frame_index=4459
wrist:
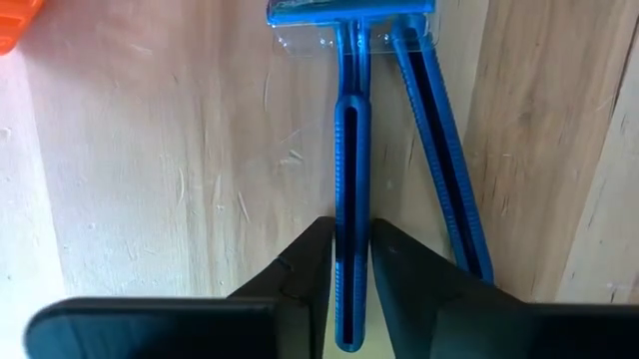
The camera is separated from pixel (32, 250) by 11.2 cm.
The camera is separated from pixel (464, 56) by 9.1 cm.
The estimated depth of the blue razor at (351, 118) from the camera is 8.9 cm.
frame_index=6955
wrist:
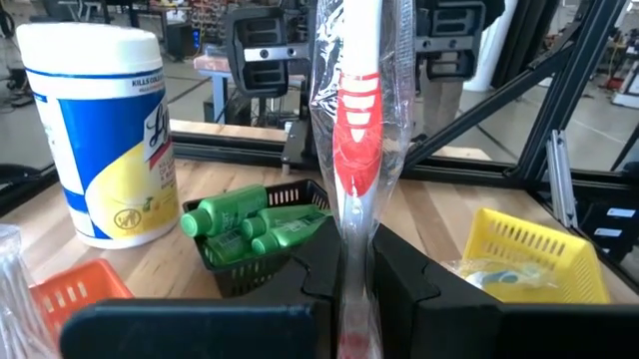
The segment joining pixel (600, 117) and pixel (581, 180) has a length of 471.0 cm.
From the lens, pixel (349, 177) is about 8.3 cm away.
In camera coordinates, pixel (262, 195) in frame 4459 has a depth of 10.4 cm.
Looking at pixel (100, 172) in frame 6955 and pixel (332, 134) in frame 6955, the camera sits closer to pixel (332, 134) in frame 6955.
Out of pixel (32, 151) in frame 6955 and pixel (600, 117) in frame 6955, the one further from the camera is pixel (600, 117) in frame 6955.
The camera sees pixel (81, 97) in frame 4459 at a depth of 9.7 cm.
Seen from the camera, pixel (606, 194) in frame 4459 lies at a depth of 10.1 cm.
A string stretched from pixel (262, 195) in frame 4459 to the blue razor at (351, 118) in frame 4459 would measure 3.8 cm.
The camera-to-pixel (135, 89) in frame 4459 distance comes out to 9.6 cm.
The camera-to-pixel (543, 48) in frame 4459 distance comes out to 9.0 cm.
